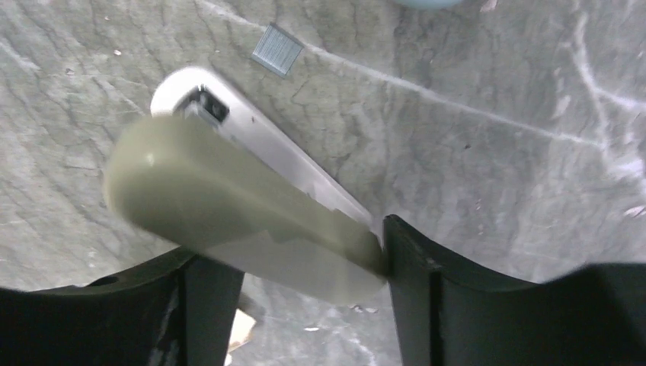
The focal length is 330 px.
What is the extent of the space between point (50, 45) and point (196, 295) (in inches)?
3.71

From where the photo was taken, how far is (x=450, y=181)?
0.149 metres

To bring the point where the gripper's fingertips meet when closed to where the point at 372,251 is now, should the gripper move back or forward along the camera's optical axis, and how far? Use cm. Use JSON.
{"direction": "back", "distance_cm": 2.3}

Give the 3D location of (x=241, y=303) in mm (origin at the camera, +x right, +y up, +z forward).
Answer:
(-49, -68, 184)

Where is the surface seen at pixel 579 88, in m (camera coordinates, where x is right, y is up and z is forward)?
(0.099, 0.037, 0.129)

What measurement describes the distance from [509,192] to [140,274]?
153 mm

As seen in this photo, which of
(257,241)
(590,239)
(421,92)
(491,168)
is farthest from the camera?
(590,239)

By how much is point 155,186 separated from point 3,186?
0.107m

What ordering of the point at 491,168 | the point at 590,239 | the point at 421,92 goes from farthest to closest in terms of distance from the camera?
the point at 590,239 > the point at 491,168 > the point at 421,92

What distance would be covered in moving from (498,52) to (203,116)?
10.9cm

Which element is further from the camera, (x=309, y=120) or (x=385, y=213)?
(x=385, y=213)

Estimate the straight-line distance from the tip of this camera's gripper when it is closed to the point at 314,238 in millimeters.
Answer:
46

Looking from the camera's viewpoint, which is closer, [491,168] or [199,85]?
[199,85]

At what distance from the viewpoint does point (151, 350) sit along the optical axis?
6.9 centimetres

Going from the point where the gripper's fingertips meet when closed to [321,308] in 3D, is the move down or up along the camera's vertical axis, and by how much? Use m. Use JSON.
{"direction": "down", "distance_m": 0.055}

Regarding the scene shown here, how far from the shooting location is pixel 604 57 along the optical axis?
123mm

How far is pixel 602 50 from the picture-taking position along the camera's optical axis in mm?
121

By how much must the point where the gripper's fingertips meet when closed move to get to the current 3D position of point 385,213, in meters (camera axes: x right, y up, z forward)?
(0.033, 0.004, 0.007)

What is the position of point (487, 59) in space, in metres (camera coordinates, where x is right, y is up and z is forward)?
(0.058, 0.045, 0.120)

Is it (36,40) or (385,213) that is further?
(385,213)

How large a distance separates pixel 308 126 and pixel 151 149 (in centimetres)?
6.4

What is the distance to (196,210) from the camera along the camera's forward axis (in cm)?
8.6

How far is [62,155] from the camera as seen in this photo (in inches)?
5.02

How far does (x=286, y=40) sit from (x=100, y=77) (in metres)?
0.066

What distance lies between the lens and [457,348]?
0.066 meters

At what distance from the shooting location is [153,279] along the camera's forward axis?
7.6 centimetres

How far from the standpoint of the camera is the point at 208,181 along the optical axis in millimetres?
81
